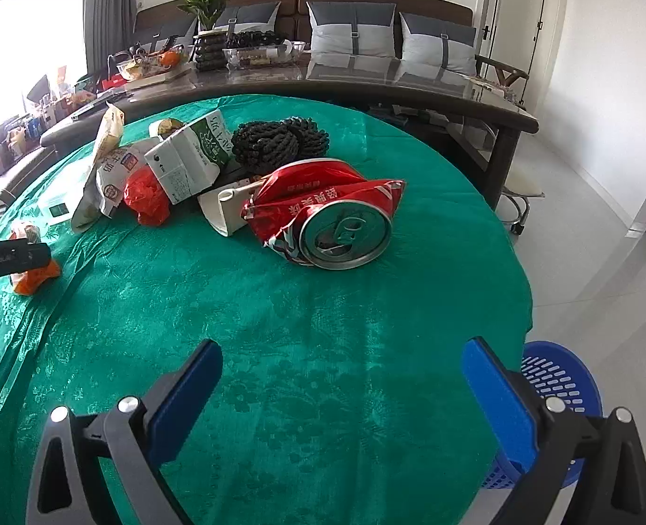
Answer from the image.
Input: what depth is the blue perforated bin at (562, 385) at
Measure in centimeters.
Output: About 35.7 cm.
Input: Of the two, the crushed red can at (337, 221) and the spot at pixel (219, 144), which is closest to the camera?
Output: The crushed red can at (337, 221) is closer.
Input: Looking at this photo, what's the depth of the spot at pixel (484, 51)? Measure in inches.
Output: The depth is 89.7 in.
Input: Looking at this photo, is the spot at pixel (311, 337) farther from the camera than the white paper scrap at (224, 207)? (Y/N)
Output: N
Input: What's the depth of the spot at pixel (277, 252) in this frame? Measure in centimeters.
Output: Estimated at 17.3 cm.
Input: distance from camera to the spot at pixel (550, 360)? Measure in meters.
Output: It's 0.368 m away.
